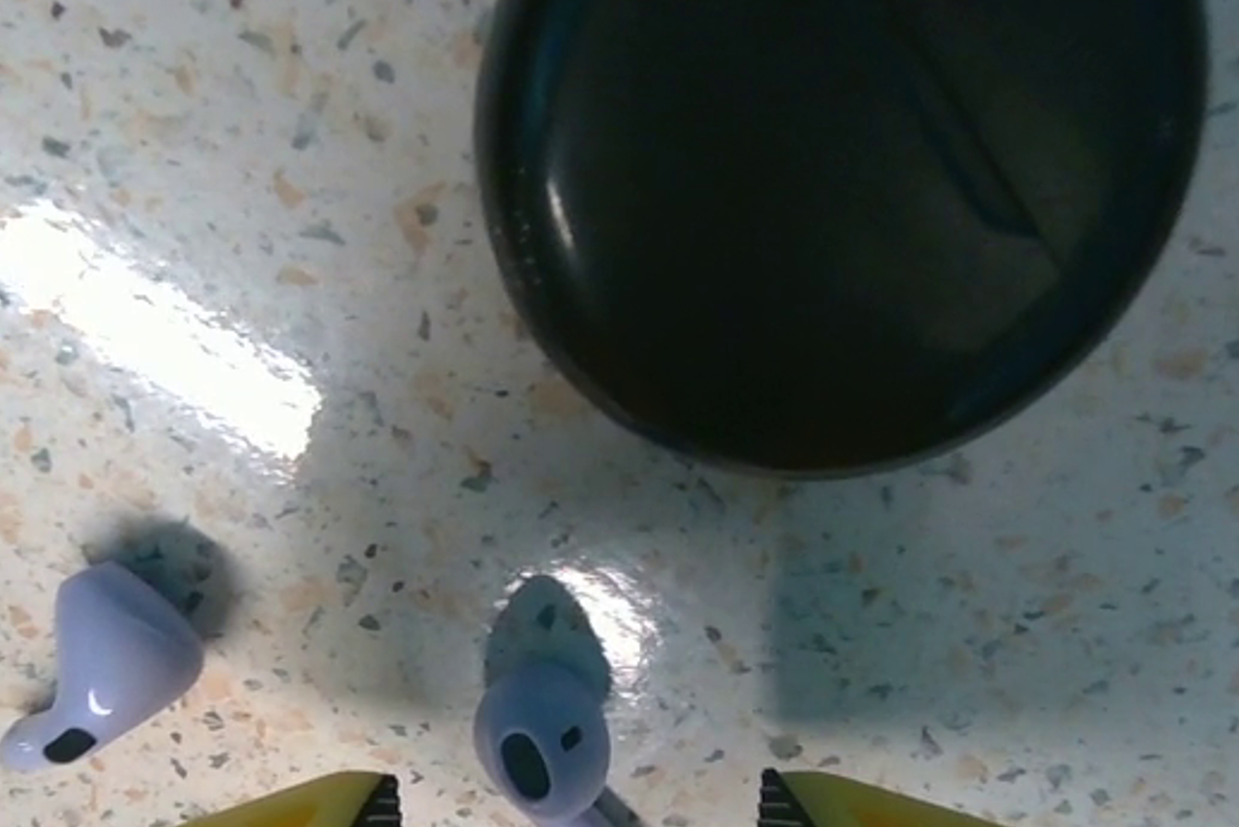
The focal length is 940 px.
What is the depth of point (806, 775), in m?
0.084
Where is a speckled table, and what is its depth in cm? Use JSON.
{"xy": [154, 99], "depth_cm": 7.9}
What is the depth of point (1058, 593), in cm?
9.4
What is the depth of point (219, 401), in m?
0.090
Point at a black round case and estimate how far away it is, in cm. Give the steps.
Location: (837, 159)
Edges: (480, 180), (1189, 180)
Size in the image = 1189 - 480 = 709 px
Actual size: about 4.7 cm
Distance from the camera = focal length * actual size / size in the image = 940 * 4.7 / 709 = 6.2 cm
